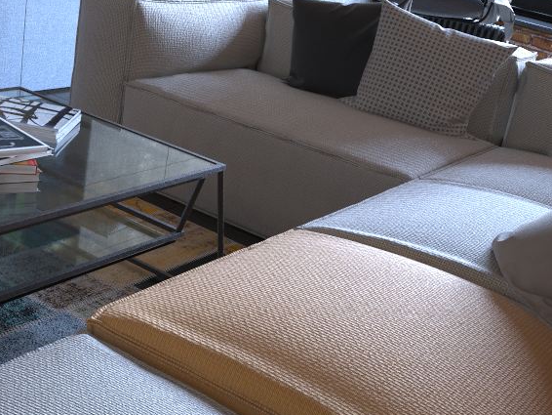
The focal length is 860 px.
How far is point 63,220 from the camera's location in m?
2.17

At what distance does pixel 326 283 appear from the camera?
62.5 inches

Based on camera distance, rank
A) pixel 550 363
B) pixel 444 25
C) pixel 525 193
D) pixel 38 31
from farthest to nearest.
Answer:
pixel 444 25
pixel 38 31
pixel 525 193
pixel 550 363

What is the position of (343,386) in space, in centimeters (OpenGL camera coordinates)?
(10, -27, -129)

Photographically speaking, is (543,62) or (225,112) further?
(543,62)

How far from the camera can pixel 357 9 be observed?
315cm

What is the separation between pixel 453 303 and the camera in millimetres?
1603

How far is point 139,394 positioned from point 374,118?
6.17 feet

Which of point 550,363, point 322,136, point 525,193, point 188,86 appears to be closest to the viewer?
point 550,363

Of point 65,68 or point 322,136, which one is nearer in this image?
point 322,136

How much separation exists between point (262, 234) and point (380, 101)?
2.01 feet

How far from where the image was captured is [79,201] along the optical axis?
68.4 inches

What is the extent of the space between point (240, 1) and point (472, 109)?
3.37 feet

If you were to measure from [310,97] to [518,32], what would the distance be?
10.2ft

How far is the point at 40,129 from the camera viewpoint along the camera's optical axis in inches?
80.9

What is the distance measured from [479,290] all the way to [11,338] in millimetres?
1041

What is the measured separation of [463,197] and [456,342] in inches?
33.0

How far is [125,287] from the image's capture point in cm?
230

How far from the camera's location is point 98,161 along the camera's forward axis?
6.56 feet

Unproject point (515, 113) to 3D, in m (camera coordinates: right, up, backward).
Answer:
(0.81, 0.32, -3.07)

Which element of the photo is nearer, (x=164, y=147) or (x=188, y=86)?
(x=164, y=147)

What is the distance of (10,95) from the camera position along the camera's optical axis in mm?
2391

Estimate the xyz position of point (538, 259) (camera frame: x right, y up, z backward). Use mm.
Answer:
(508, -102, -1731)
